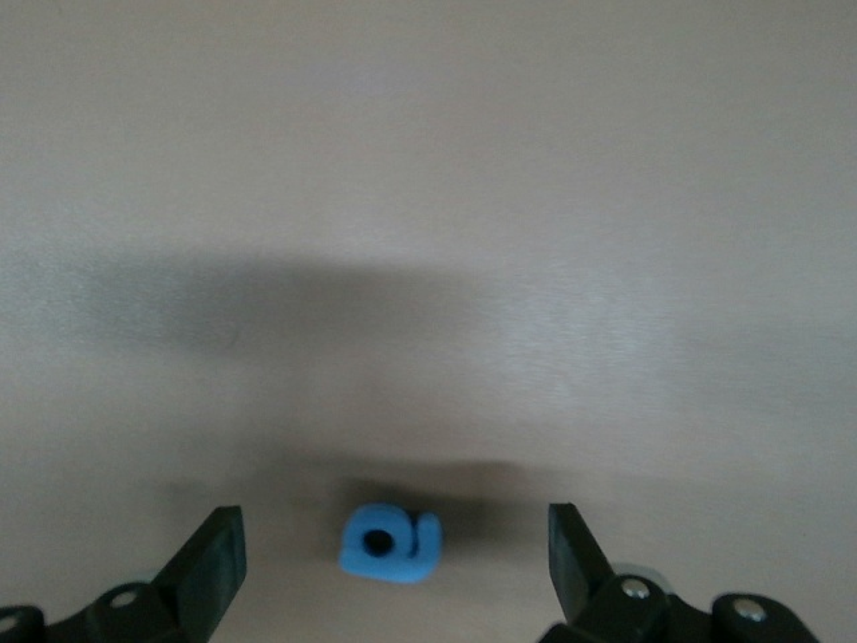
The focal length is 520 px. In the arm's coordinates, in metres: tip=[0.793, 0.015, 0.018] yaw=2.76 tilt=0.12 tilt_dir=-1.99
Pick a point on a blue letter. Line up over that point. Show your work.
Blue letter: pixel (387, 544)
Spot straight below the gripper: (398, 503)
Error right in the picture ≈ -0.004 m
Error up in the picture ≈ -0.014 m
Picture right, in the arm's axes = (cos(yaw), sin(yaw)) = (cos(2.76), sin(2.76)) = (-0.928, 0.372)
Picture up, in the arm's axes = (-sin(yaw), cos(yaw)) = (-0.372, -0.928)
Move = error right × picture right + error up × picture up = -0.004 × (-0.928, 0.372) + (-0.014) × (-0.372, -0.928) = (0.009, 0.012) m
New position = tip + move = (0.793, 0.015) + (0.009, 0.012) = (0.802, 0.027) m
Length of the move = √(0.009² + 0.012²) = 0.015 m
Already lined up (within 0.02 m)? 0.015 < 0.02, so yes
